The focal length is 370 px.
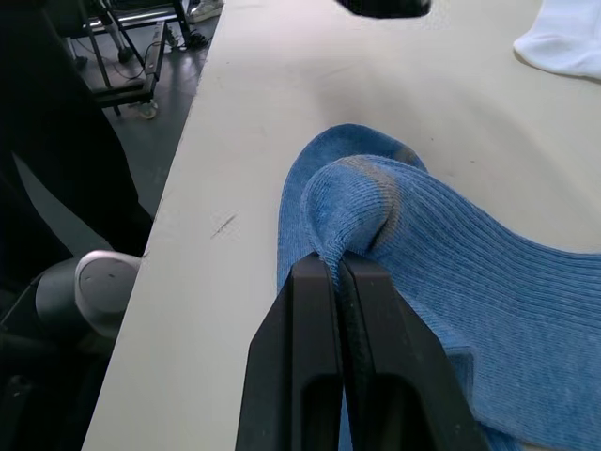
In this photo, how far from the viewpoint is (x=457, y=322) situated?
117 millimetres

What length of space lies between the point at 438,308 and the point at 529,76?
8.80 inches

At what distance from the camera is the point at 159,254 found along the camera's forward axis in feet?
0.649

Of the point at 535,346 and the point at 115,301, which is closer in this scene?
the point at 535,346

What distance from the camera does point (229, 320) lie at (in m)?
0.164

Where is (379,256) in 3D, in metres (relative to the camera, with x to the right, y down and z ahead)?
(0.024, 0.010, 0.112)

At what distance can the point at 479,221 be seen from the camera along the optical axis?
0.411 feet

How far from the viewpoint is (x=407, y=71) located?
278 millimetres

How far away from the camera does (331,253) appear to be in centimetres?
9.1

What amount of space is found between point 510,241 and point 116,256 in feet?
1.080

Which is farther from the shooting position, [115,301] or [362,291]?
[115,301]

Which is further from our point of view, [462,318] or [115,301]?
[115,301]

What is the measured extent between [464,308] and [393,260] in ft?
0.101

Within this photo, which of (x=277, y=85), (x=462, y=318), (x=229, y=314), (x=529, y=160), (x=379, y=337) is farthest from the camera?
(x=277, y=85)

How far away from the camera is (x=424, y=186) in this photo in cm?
12.1

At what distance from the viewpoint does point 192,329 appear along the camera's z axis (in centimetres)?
16.5

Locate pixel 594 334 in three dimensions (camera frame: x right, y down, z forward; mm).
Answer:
(99, 37, 122)

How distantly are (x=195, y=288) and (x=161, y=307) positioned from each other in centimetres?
1.8

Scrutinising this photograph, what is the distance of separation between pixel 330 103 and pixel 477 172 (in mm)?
116

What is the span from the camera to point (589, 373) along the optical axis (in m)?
0.114

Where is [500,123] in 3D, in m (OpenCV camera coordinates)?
(0.123, -0.063, 0.224)

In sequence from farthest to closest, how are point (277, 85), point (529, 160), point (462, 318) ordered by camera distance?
point (277, 85) > point (529, 160) > point (462, 318)
